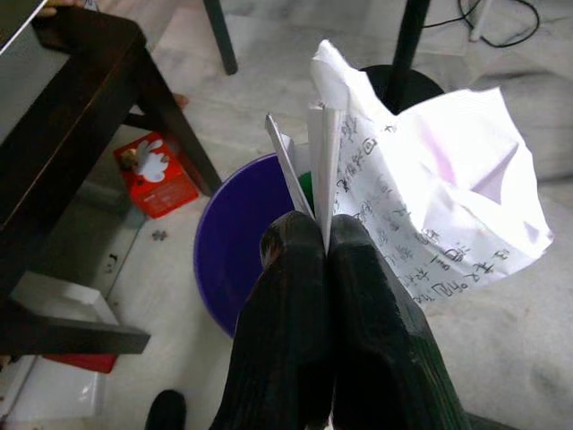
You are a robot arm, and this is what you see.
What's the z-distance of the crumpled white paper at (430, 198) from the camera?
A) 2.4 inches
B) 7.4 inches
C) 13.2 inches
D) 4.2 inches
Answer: D
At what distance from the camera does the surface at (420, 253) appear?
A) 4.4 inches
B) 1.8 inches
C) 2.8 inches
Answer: A
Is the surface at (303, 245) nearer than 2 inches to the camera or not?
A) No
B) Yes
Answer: A
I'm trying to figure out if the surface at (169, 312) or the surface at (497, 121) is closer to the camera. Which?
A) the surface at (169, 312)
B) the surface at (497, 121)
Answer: B
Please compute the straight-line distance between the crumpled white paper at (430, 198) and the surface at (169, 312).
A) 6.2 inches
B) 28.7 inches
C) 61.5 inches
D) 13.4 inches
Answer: B
